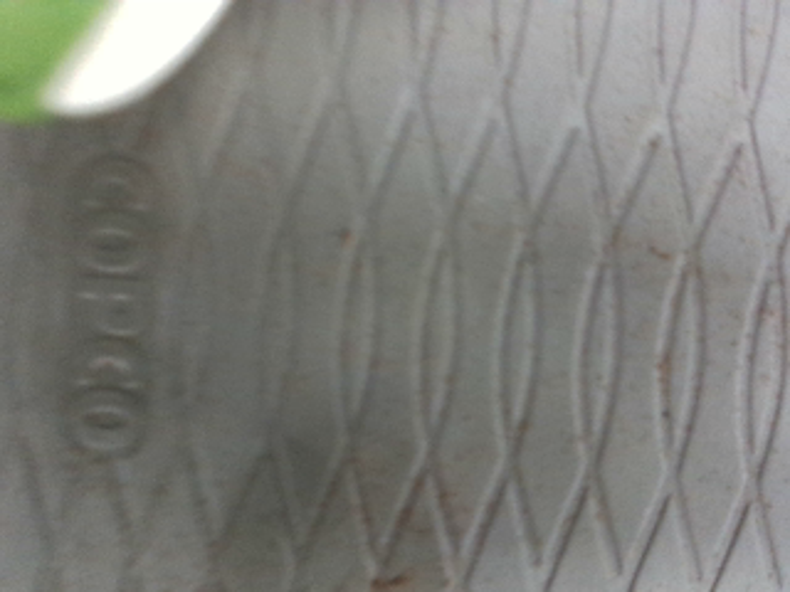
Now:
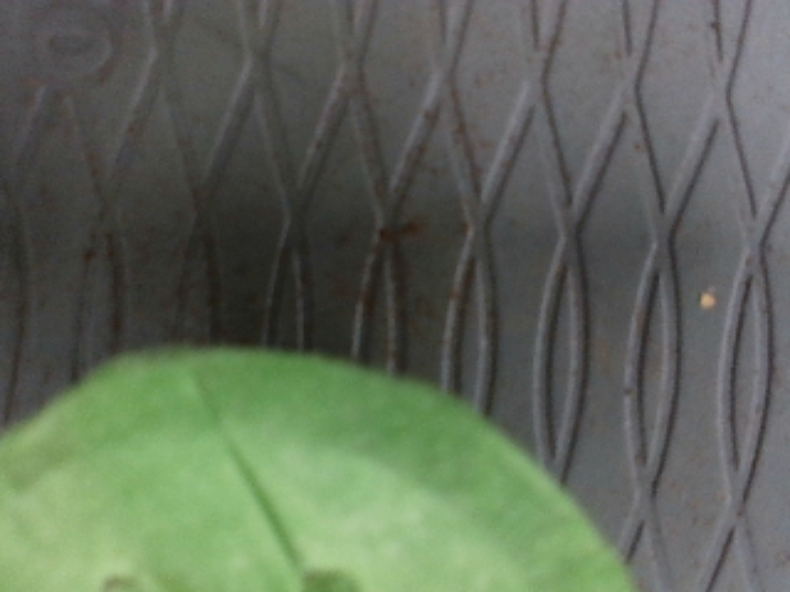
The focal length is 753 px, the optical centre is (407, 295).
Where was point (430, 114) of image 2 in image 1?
[417, 481]
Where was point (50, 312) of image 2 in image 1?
out of view
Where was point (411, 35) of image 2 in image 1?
[402, 414]
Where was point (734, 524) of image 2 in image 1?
out of view
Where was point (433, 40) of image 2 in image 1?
[421, 419]
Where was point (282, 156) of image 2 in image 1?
[288, 516]
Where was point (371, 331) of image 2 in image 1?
out of view
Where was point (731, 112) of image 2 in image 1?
[682, 488]
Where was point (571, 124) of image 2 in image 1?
[540, 494]
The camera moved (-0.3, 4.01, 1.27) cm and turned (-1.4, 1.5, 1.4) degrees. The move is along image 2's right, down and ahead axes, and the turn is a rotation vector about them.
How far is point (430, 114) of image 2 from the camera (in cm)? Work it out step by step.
In image 1: (417, 481)
Lens distortion: small
Corrected for the turn = (417, 481) rotated by (1.4, -1.5, -1.4) degrees = (402, 462)
Shift in y = 462 - 114 = 348 px
Pixels from centre = 462 - 295 = 167 px
Depth = (focal length * move down - pixels from centre * move ahead) / shift = (753 * 4.01 - 167 * 1.27) / 348 = (3019.53 - 212.09) / 348 = 2807.44 / 348 = 8.1 cm
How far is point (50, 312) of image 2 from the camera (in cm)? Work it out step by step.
In image 1: out of view, so can't triangulate
Estimated depth: about 8.0 cm
